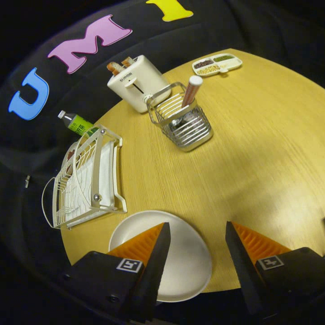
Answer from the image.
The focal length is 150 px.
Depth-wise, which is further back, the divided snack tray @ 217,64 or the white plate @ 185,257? the divided snack tray
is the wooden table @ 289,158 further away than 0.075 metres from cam yes
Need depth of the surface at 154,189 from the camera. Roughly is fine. about 27 centimetres
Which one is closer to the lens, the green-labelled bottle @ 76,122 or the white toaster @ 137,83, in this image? the white toaster
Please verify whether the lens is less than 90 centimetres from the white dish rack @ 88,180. yes
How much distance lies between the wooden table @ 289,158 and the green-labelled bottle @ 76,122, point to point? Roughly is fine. about 56 centimetres
